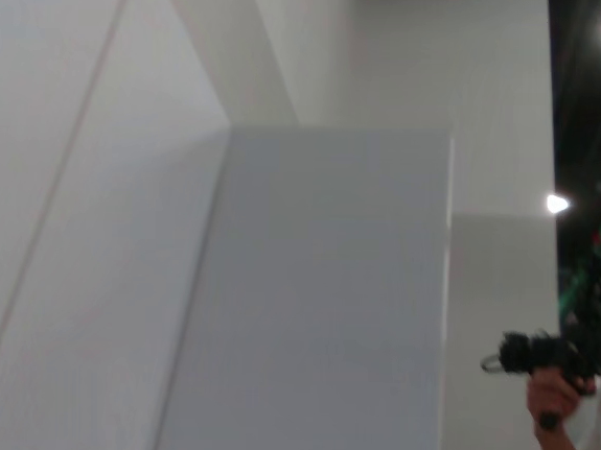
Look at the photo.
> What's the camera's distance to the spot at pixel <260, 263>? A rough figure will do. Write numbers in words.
thirty-nine inches
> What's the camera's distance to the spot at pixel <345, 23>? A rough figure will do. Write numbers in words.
eighty-eight inches
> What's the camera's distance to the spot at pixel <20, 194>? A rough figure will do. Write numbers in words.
twenty-four inches
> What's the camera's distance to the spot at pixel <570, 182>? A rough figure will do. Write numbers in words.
one hundred eighty-three inches
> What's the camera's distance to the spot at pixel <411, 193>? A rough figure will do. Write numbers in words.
forty inches
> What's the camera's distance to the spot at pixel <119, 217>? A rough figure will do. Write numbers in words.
thirty-one inches
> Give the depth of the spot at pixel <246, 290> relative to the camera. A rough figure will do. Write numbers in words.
thirty-eight inches
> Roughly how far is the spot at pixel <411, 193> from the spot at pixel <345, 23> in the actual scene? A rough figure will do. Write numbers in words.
fifty-five inches
